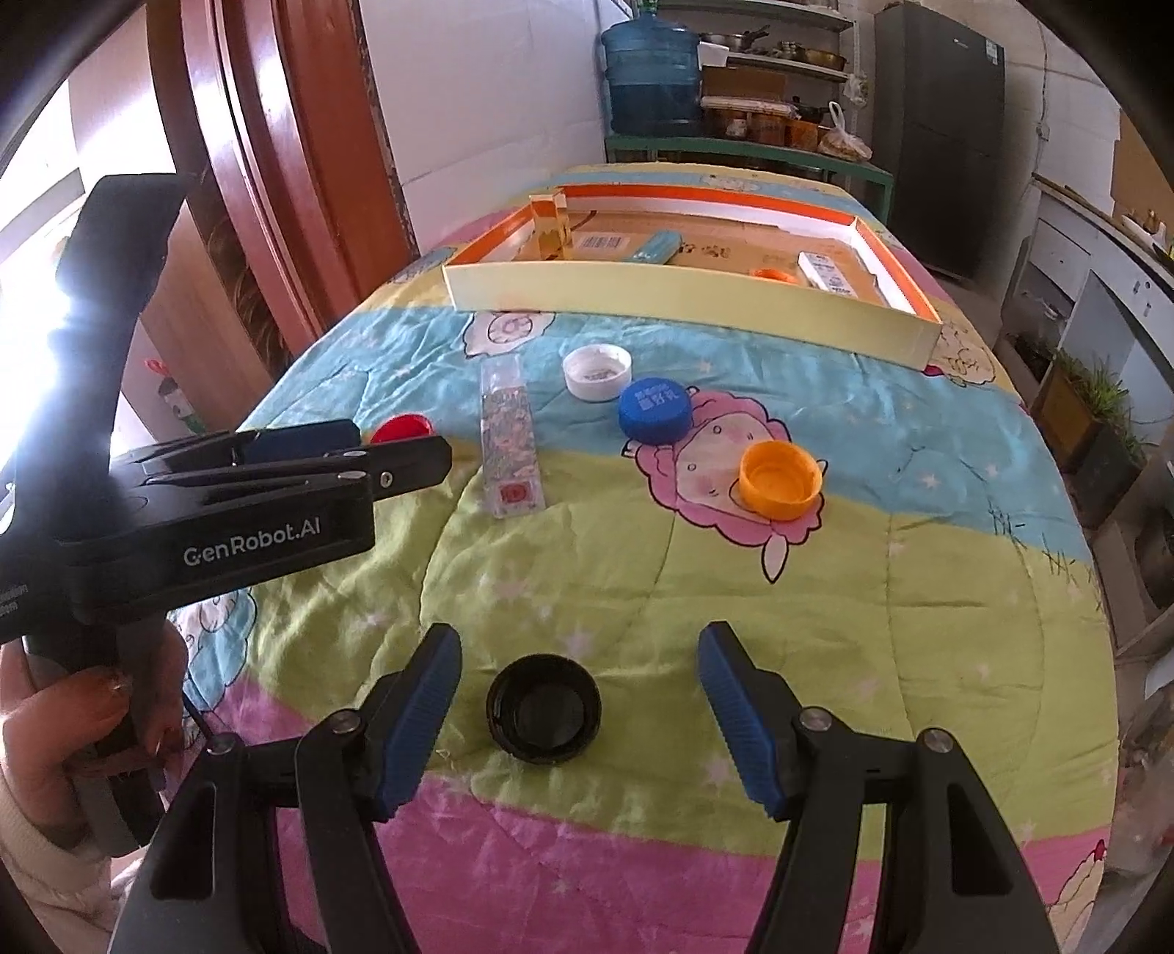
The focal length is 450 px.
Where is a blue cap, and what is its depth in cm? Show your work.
Pixel: (654, 405)
Edges: (618, 411), (691, 411)
Size in pixels = 691 - 618 = 73 px
True size ≈ 2.9 cm
Depth = focal length · true size / size in pixels = 450 · 2.9 / 73 = 17.9 cm
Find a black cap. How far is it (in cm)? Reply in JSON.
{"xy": [544, 707], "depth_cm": 11.6}
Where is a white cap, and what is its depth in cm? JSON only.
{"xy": [596, 372], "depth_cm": 20.0}
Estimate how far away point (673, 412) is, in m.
0.17
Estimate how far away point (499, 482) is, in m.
0.15
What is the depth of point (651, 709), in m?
0.12
